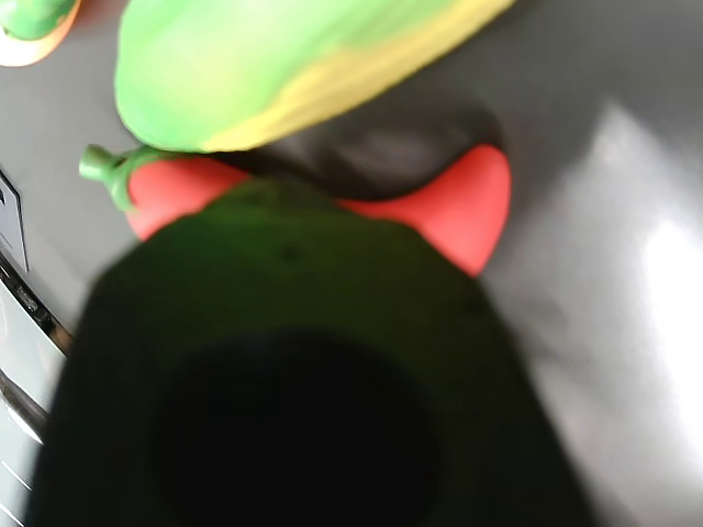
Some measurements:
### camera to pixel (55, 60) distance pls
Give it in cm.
14.9 cm

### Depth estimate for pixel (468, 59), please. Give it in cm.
8.6 cm

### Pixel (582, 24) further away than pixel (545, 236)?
no

